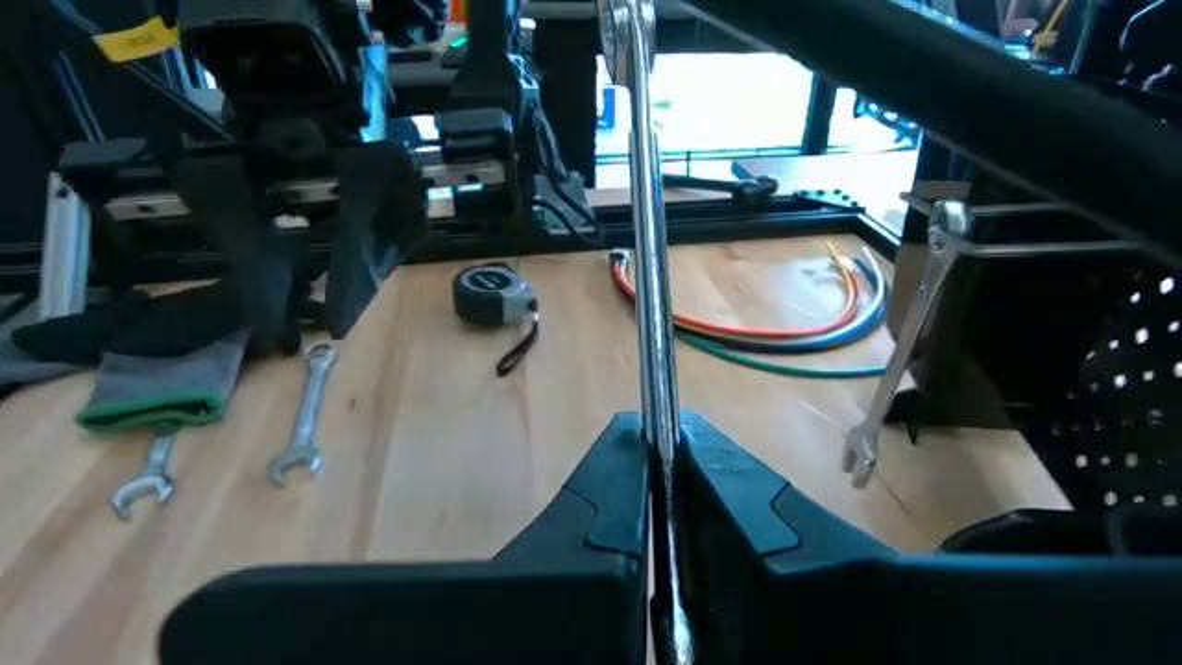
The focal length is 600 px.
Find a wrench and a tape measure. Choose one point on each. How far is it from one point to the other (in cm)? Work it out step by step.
Wrench: pixel (298, 455), depth ≈ 35.9 cm
Tape measure: pixel (494, 298), depth ≈ 47.0 cm
Difference in the image plane ≈ 14.1 cm
Depth difference = 47.0 - 35.9 = 11.1 cm
Total distance = √(difference in the image plane² + depth difference²) = √(14.1² + 11.1²) = 17.9 cm
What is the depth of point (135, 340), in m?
0.408
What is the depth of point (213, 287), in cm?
45.7
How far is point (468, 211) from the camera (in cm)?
30.2
